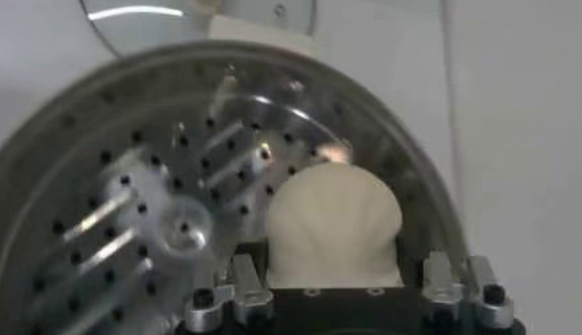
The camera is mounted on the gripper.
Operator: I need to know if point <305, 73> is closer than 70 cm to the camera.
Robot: yes
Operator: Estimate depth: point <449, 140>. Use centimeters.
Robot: 57.5 cm
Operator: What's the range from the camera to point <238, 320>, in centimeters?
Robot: 15.4 cm
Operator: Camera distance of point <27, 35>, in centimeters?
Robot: 47.1 cm
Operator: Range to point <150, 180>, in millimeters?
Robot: 319 mm
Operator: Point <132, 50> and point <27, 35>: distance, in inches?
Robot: 4.1 in
